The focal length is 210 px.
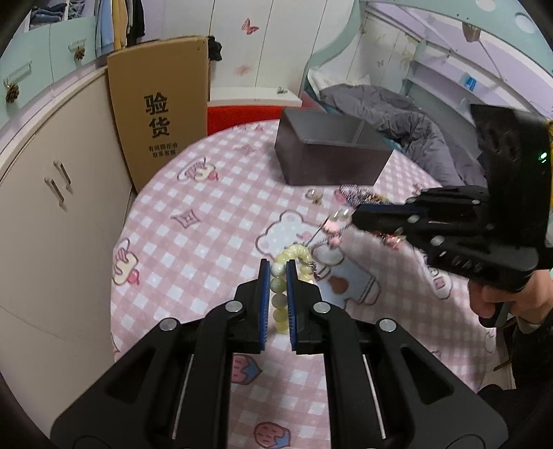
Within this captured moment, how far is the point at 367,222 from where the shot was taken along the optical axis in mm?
150

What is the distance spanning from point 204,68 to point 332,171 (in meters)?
0.761

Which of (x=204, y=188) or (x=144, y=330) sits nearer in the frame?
(x=144, y=330)

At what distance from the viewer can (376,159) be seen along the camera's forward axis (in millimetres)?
260

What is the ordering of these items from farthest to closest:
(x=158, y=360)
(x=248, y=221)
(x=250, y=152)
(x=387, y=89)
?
(x=387, y=89)
(x=250, y=152)
(x=248, y=221)
(x=158, y=360)

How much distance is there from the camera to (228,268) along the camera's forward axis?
0.602 feet

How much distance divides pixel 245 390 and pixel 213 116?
1.345 metres

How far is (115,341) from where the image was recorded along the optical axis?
0.373 feet

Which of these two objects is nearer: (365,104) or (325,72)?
(365,104)

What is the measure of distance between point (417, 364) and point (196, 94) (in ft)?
3.223

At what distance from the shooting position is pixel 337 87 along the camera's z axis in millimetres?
1314

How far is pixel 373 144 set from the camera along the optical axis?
0.291 meters

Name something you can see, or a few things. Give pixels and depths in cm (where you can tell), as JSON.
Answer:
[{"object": "table", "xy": [214, 221], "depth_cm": 21.3}, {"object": "flat cardboard sheet", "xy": [159, 117], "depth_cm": 76.7}, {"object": "small pearl earring", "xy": [315, 197], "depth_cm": 26.2}, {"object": "bead bracelet", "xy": [278, 269]}, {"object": "grey quilt", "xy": [394, 117], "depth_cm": 105.8}, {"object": "beige cabinet", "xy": [52, 193]}]

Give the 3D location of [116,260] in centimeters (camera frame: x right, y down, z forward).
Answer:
(-15.8, 4.6, 16.1)

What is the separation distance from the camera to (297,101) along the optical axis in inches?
52.08

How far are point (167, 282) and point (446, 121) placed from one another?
7.141 ft

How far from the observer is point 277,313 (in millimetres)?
115

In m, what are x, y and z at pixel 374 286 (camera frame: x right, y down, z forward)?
(0.098, 0.075, 0.194)
